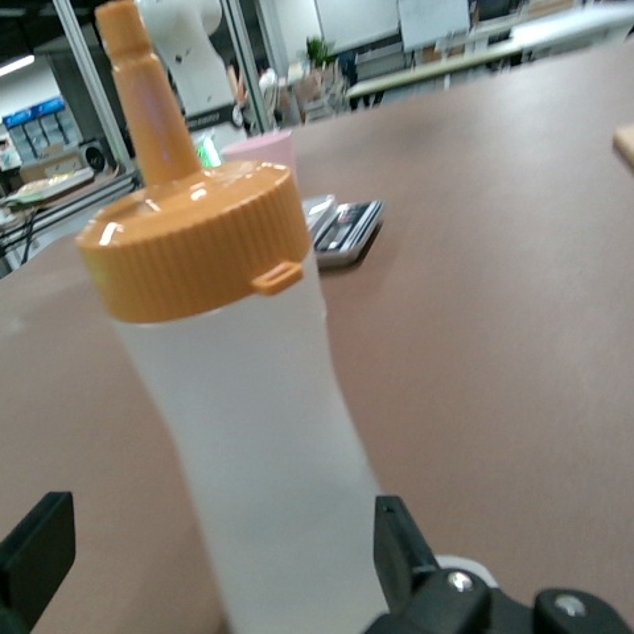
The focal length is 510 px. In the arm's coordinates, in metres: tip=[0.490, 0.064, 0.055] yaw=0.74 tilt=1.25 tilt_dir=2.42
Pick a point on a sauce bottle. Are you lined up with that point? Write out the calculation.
Sauce bottle: at (259, 436)
Spot straight below the gripper: (228, 505)
Offset right in the image ≈ 0.022 m
Offset up in the image ≈ -0.016 m, ignoring height (the point only appears above the landing spot because of the viewpoint)
Image right, in the arm's axes = (cos(yaw), sin(yaw)) = (cos(0.74), sin(0.74)) = (0.738, 0.674)
Image up, in the arm's axes = (-sin(yaw), cos(yaw)) = (-0.674, 0.738)
Move = offset right · image right + offset up · image up = 0.022 · (0.738, 0.674) + (-0.016) · (-0.674, 0.738) = (0.027, 0.003) m
Goal = tip + move = (0.490, 0.064) + (0.027, 0.003) = (0.517, 0.067) m
Distance to move = √(0.027² + 0.003²) = 0.027 m
Lined up (within 0.02 m)? 0.027 ≥ 0.02, so no
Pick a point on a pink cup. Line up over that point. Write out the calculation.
Pink cup: at (267, 143)
Spot straight below the gripper: (228, 505)
Offset right in the image ≈ 0.038 m
Offset up in the image ≈ 0.402 m
Image right, in the arm's axes = (cos(yaw), sin(yaw)) = (cos(0.74), sin(0.74)) = (0.738, 0.674)
Image up, in the arm's axes = (-sin(yaw), cos(yaw)) = (-0.674, 0.738)
Move = offset right · image right + offset up · image up = 0.038 · (0.738, 0.674) + 0.402 · (-0.674, 0.738) = (-0.243, 0.322) m
Goal = tip + move = (0.490, 0.064) + (-0.243, 0.322) = (0.247, 0.386) m
Distance to move = √((-0.243)² + 0.322²) = 0.403 m
Lined up before moving (within 0.02 m)? 0.403 ≥ 0.02, so no
